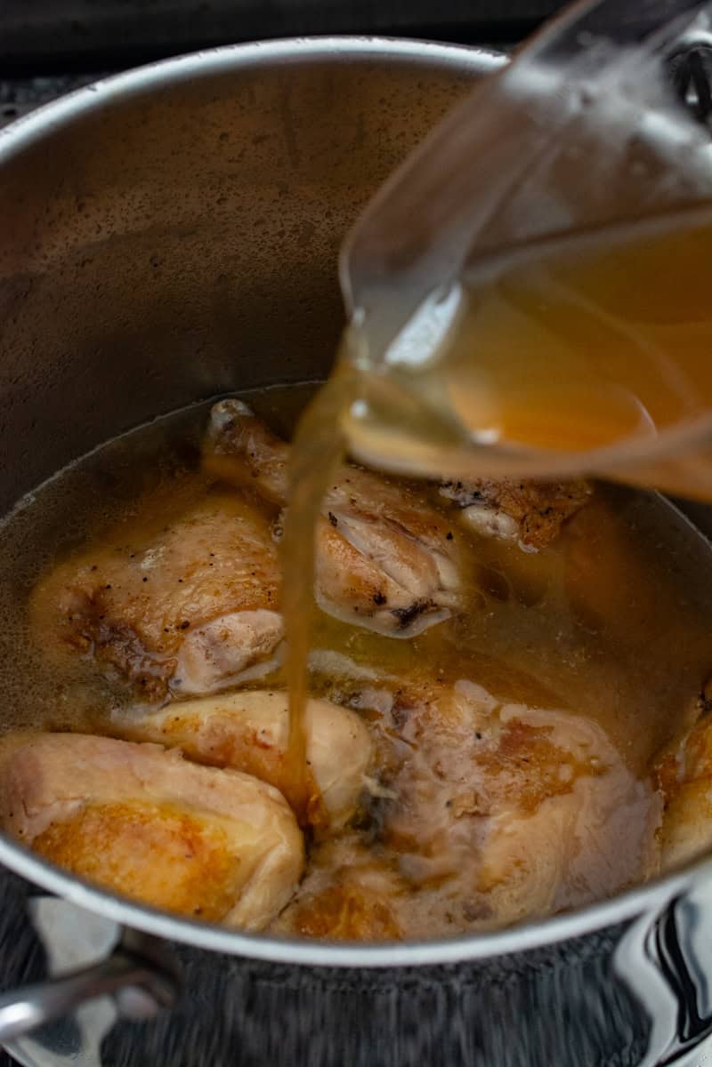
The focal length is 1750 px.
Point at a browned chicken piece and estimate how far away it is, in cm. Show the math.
Pixel: (503, 809)
Edge pixels: (376, 758), (654, 864)
Span in the image = √((654 - 376)² + (864 - 758)²) = 298 px
Actual span ≈ 10.5 cm
Distance from the camera = focal length · actual span / span in the image = 1750 · 10.5 / 298 = 61.7 cm
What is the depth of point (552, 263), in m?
0.58
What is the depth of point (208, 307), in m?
0.73
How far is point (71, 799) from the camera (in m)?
0.57
